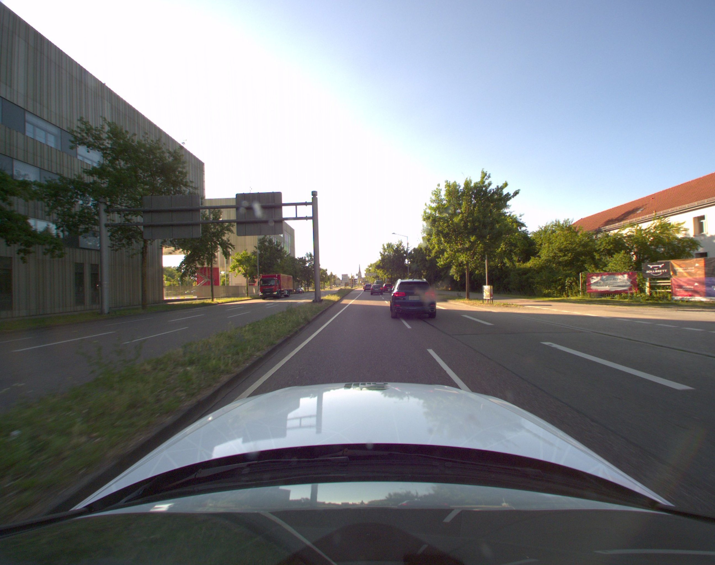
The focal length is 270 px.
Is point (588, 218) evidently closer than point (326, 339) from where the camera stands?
No

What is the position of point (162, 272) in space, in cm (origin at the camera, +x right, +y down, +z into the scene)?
(-2466, -102, 3301)

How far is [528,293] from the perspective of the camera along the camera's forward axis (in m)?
26.1

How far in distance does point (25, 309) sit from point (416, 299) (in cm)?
2790

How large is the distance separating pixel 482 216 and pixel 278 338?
687 inches

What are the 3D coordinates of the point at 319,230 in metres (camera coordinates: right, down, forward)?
(-3.03, -3.45, 18.65)

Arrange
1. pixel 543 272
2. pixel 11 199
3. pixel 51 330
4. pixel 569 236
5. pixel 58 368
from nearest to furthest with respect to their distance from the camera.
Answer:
pixel 58 368
pixel 11 199
pixel 51 330
pixel 543 272
pixel 569 236

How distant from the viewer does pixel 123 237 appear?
73.5 feet

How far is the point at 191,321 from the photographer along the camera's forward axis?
12970mm

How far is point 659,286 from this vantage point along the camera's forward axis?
1765 cm

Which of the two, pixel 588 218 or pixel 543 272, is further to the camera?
pixel 588 218

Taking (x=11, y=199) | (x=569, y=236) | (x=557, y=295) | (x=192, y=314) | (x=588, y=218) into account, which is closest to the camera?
(x=11, y=199)

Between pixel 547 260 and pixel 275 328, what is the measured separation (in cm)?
2525

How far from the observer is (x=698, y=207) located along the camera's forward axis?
25349 millimetres

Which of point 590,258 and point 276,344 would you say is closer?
point 276,344

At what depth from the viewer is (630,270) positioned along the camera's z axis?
740 inches

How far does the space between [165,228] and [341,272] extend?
46212 mm

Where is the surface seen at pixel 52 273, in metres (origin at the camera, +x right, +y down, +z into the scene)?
(-24.47, -0.58, 21.11)

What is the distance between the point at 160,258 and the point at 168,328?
2807 cm

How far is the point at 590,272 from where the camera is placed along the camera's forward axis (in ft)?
65.1

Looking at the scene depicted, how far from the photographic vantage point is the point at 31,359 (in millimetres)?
6371

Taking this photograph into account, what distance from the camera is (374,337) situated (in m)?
7.67

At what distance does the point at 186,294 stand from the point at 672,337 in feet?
146
